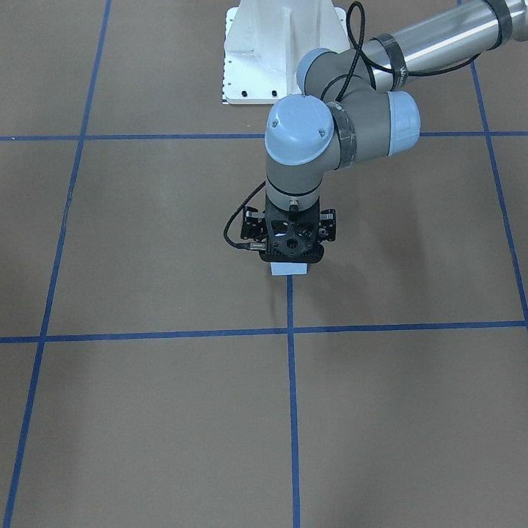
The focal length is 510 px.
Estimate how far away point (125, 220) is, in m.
0.901
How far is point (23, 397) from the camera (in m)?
0.773
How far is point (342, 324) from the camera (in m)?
0.843
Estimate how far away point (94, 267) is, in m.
0.862
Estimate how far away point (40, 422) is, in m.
0.756
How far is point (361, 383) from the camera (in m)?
0.804
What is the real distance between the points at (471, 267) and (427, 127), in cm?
31.3
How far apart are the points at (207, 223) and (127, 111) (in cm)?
30.6
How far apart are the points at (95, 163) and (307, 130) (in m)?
0.566
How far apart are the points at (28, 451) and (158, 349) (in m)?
0.229
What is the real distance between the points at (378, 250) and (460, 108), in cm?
38.3
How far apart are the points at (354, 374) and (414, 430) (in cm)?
12.5
